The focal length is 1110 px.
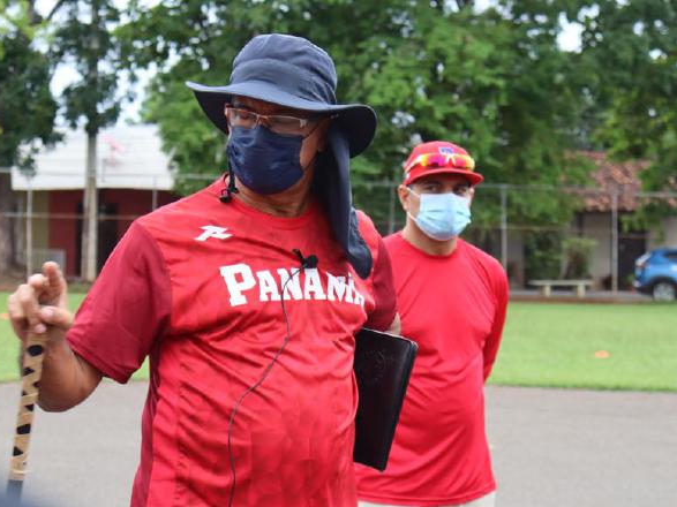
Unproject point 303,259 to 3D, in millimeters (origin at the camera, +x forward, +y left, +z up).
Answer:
(2727, 85, -16)

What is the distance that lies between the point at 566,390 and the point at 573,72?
20.4 meters

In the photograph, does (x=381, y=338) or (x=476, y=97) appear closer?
(x=381, y=338)

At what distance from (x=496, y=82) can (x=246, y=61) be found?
25971 mm

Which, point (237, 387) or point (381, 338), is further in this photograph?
point (381, 338)

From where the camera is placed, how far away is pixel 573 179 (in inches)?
1316

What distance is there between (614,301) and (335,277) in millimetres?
30098

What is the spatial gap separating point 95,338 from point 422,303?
1934 millimetres

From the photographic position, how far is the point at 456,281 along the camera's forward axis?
4.37m

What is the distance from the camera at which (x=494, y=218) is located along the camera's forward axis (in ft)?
103

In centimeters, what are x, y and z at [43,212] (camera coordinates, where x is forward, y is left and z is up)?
(4149, 1108, 154)

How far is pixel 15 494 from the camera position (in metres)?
1.09

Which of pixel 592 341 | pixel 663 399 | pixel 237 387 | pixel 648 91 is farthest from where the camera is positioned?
pixel 648 91

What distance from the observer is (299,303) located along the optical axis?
8.69ft

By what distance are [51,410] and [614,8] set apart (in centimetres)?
3041

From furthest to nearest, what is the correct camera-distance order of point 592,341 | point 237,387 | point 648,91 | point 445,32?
point 648,91
point 445,32
point 592,341
point 237,387

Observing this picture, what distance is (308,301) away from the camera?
2667 mm

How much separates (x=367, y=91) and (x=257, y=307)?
26.1 meters

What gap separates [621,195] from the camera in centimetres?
4029

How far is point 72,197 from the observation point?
41150 mm

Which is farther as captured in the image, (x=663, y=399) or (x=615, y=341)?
(x=615, y=341)

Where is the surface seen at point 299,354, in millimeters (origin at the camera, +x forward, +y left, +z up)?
(2616, 92, -237)

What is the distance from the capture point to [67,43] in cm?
3282
